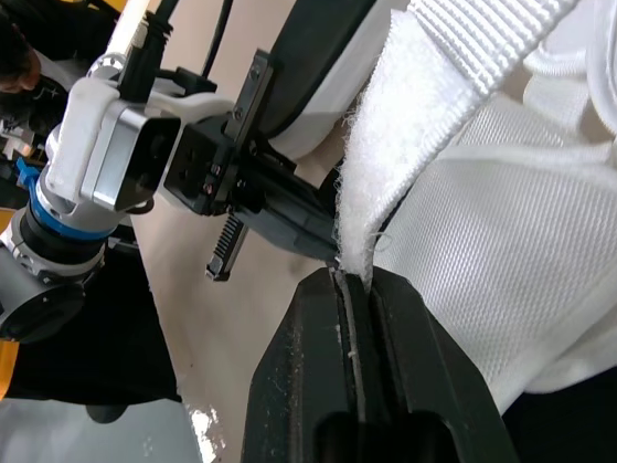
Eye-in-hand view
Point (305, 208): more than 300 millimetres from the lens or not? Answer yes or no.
no
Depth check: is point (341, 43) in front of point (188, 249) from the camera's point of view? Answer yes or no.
yes
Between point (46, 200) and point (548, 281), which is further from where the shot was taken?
point (46, 200)
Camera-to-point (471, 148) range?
186 millimetres
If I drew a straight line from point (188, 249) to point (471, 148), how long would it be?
250 millimetres
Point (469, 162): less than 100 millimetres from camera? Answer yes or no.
no
